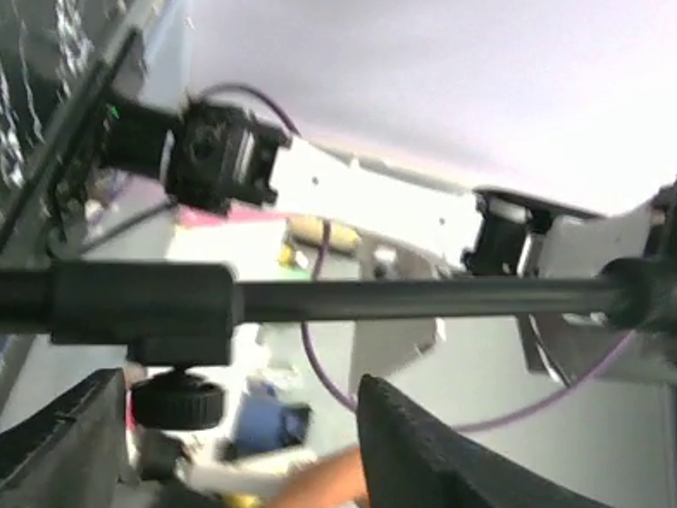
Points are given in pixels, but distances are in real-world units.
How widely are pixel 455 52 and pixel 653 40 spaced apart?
195 mm

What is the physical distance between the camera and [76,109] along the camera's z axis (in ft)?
1.641

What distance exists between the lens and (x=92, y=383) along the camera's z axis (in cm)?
12.5

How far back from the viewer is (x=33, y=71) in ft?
1.326

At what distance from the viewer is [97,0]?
1.591 feet

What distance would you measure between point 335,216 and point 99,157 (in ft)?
0.670

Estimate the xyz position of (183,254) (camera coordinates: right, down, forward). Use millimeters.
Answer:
(-251, 0, 1074)

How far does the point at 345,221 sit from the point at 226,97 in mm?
411

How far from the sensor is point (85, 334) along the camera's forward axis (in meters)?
0.132

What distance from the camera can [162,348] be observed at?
0.452 feet

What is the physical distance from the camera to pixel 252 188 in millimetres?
535

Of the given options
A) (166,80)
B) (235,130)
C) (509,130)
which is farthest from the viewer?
(509,130)

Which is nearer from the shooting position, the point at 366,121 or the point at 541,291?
the point at 541,291

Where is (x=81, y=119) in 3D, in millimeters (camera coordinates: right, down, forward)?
(-199, -105, 512)

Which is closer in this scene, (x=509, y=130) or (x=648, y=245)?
(x=648, y=245)

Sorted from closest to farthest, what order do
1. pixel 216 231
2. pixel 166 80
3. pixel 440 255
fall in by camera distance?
pixel 440 255
pixel 166 80
pixel 216 231

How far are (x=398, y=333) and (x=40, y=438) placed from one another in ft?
3.238

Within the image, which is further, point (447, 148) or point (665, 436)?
point (665, 436)

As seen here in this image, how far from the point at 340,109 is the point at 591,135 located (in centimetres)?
30.2

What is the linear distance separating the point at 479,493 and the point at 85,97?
0.503 m

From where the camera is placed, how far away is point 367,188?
570mm

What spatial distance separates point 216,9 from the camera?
0.802m

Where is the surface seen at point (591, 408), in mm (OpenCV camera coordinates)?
(953, 592, 2659)
